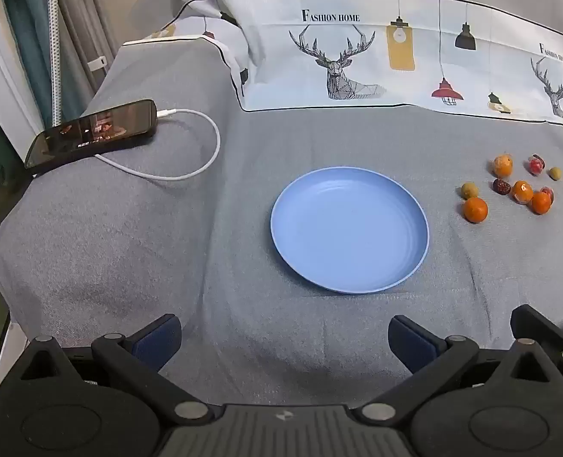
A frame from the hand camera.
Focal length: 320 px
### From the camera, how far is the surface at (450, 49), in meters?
About 0.582 m

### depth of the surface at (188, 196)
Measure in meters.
About 0.345 m

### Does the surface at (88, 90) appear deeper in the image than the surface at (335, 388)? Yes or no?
Yes

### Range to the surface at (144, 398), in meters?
About 0.063 m

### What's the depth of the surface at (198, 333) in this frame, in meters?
About 0.324 m

